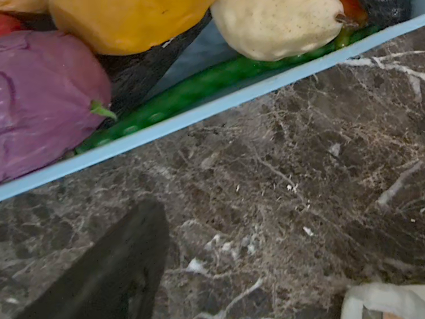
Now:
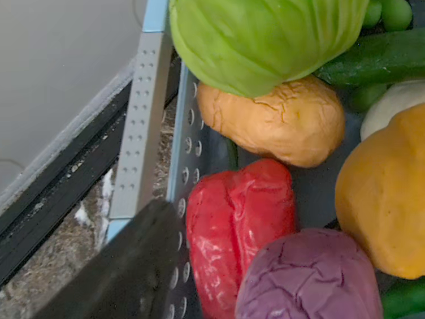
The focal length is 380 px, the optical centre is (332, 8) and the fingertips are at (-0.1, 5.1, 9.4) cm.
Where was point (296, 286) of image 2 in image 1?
out of view
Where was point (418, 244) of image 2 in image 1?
[117, 10]
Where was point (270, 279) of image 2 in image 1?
out of view
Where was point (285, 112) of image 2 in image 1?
out of view
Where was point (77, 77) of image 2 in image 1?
out of view
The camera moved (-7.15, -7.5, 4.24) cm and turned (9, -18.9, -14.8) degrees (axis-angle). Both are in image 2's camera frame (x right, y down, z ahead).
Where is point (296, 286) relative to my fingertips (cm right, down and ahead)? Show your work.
Match in image 1: out of view, so can't triangulate
Estimated depth ~ 13.1 cm
Right of the camera ~ -1.2 cm
Down from the camera ~ 9.0 cm
From the fingertips = (right, down, depth) - fingertips = (-1.2, 9.0, 13.1) - (-0.1, 5.1, 9.4) = (-1.1, 3.9, 3.7) cm
Would the fingertips close on that exact spot? no
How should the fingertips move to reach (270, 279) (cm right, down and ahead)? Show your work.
Match in image 1: out of view, so can't triangulate
Estimated depth ~ 13.5 cm
Right of the camera ~ -2.2 cm
Down from the camera ~ 9.0 cm
From the fingertips = (right, down, depth) - fingertips = (-2.2, 9.0, 13.5) - (-0.1, 5.1, 9.4) = (-2.1, 3.9, 4.1) cm
Would the fingertips close on that exact spot? no
